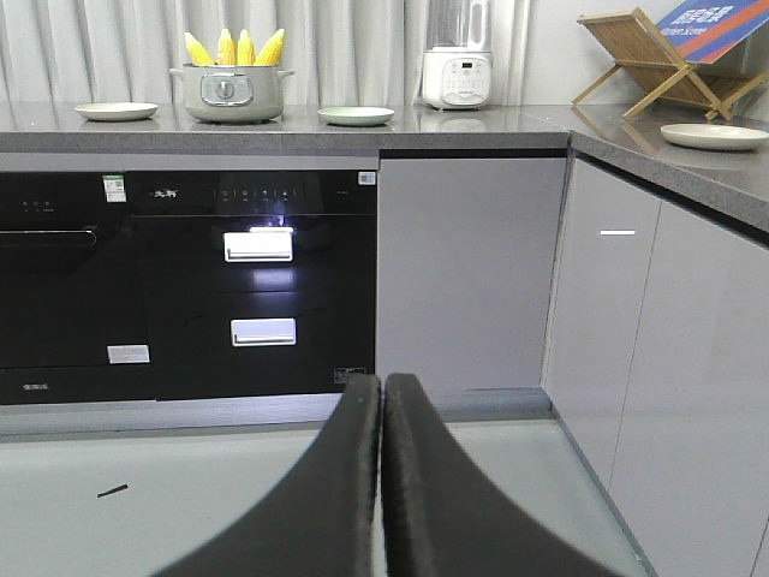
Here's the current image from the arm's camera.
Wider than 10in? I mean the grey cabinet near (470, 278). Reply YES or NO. YES.
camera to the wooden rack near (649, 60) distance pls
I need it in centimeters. 169cm.
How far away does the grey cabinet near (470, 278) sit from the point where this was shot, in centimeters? 157cm.
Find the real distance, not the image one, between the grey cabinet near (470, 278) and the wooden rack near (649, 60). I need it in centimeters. 81cm.
